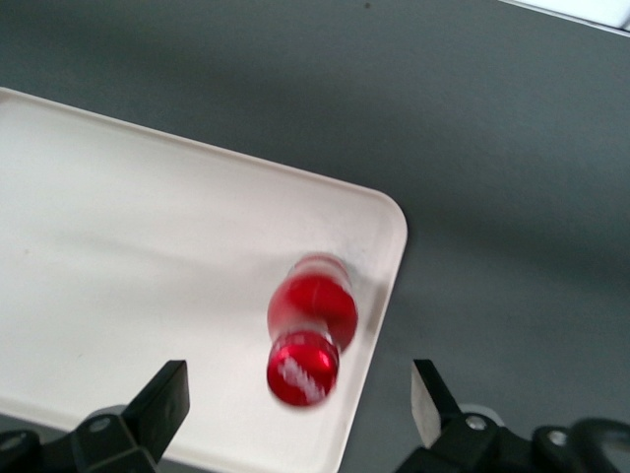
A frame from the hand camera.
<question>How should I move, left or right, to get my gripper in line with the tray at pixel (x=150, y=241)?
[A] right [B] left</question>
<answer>B</answer>
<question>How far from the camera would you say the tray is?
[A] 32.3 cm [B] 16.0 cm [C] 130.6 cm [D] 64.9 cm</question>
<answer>A</answer>
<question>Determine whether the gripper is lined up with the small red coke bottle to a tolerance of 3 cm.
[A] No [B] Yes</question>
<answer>B</answer>
